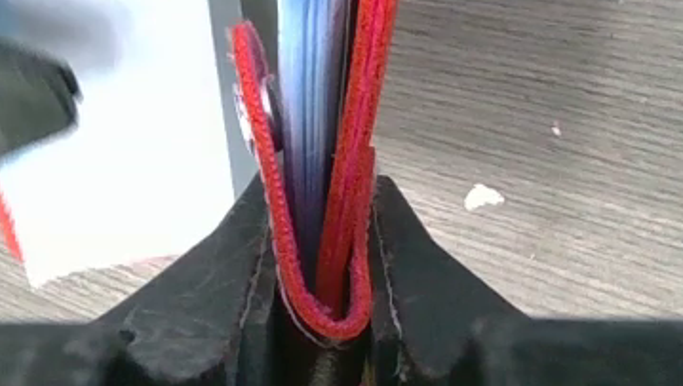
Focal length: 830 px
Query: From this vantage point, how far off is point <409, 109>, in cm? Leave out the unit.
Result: 22.0
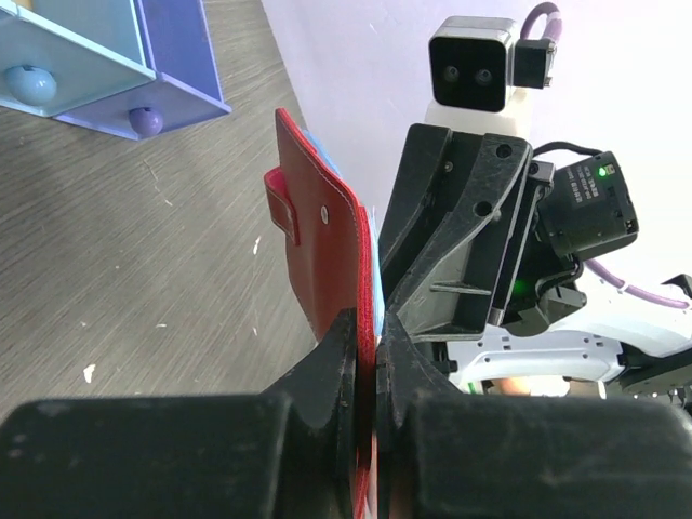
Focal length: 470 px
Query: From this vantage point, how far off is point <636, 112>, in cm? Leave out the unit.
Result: 64.9
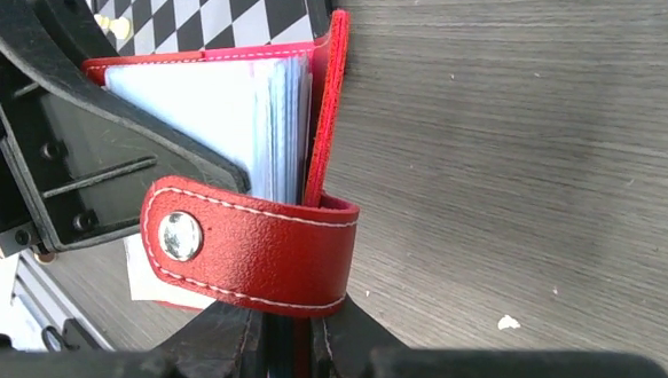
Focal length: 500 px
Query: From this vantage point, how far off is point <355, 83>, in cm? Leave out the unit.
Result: 31.8
